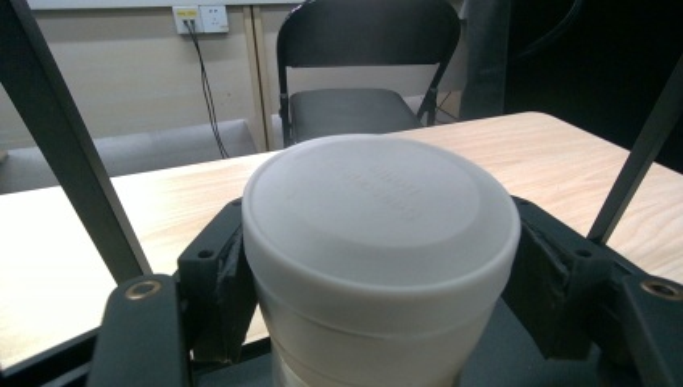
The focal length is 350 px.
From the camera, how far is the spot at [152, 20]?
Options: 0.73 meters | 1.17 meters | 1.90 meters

1.17 meters

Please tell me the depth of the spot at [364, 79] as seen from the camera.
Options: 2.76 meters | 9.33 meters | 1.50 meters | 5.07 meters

1.50 meters

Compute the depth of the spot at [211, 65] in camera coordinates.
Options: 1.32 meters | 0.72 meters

1.32 meters

